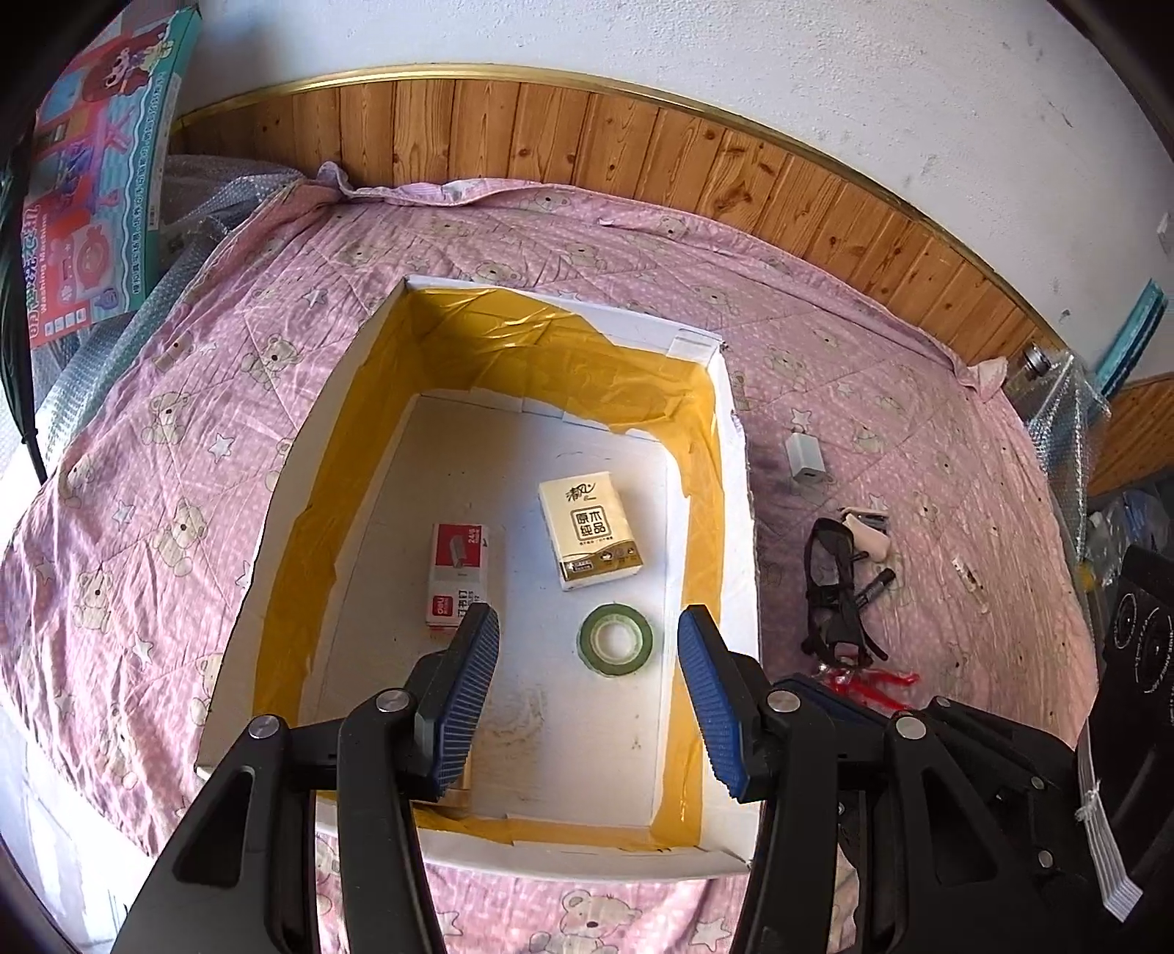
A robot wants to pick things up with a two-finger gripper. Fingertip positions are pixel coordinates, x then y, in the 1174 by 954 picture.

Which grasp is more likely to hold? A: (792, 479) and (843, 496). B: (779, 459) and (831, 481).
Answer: B

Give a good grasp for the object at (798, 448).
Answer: [[774, 454], [832, 472]]

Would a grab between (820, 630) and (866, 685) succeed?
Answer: No

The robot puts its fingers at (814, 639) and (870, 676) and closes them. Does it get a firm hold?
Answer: No

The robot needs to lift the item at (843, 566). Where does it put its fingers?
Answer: [[804, 565], [862, 598]]

